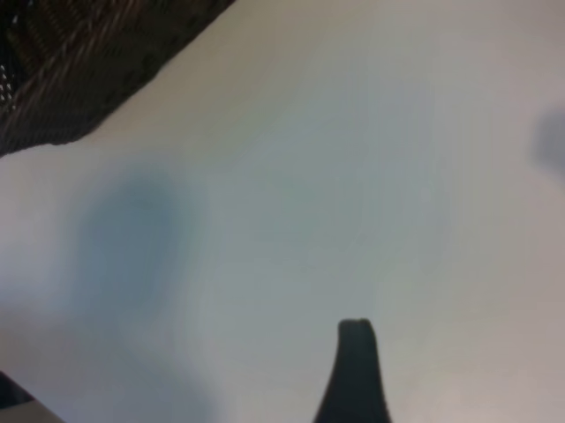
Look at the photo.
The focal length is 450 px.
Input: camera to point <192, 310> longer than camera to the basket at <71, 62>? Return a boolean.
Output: true
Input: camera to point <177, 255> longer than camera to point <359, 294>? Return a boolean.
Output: true
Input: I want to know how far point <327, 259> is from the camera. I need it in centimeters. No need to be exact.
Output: The camera is 32 cm from point <327, 259>.
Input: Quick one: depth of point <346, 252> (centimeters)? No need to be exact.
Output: 31 cm, roughly.
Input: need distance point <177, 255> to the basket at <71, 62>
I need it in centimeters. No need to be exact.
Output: It's about 16 cm.
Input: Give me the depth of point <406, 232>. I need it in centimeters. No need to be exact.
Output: 30 cm from the camera.
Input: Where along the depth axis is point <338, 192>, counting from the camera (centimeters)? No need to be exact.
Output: Depth: 32 cm.
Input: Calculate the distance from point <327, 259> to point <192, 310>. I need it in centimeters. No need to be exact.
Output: Best guess: 11 cm.
